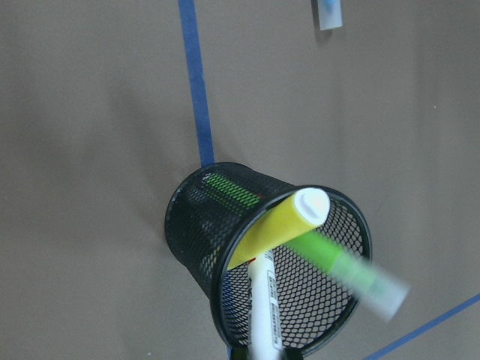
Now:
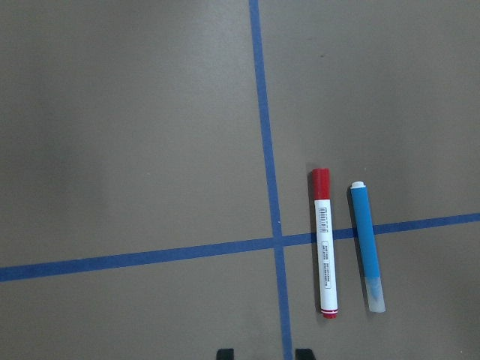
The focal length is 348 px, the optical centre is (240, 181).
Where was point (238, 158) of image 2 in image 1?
out of view
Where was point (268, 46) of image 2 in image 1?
out of view
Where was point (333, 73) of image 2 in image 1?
out of view
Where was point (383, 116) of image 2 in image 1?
out of view
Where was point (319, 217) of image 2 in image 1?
out of view
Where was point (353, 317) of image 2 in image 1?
[298, 36]
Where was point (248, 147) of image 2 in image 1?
out of view
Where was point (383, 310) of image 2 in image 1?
[339, 25]
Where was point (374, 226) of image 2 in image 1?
out of view
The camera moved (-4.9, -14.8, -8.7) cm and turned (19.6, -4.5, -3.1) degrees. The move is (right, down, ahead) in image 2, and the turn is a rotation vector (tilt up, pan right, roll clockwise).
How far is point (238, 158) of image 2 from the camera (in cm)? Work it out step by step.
Match in image 1: out of view, so can't triangulate
Depth: about 31.8 cm
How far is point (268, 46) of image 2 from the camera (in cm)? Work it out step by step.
Match in image 1: out of view, so can't triangulate
Depth: about 34.0 cm
